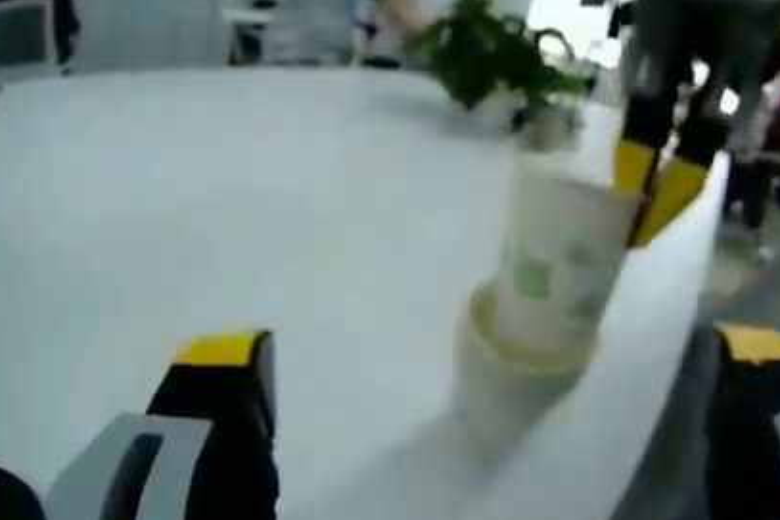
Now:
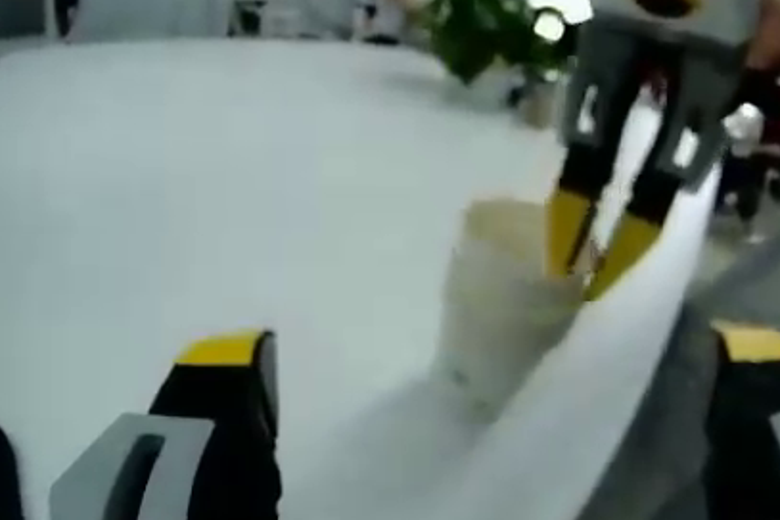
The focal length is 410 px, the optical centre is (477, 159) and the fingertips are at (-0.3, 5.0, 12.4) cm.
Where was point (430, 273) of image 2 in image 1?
[440, 310]
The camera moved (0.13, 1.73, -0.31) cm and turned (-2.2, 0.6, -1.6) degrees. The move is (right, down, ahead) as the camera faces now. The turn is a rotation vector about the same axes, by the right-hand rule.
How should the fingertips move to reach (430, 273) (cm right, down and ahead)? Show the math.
Match in image 1: (440, 310)
Lens distortion: too large to triangulate
Depth ~ 34.0 cm
Right of the camera ~ -4.1 cm
Down from the camera ~ 9.8 cm
Offset = (right, down, depth) - fingertips = (-4.1, 9.8, 34.0) - (-0.3, 5.0, 12.4) = (-3.8, 4.8, 21.6) cm
Would the fingertips close on that exact spot? no
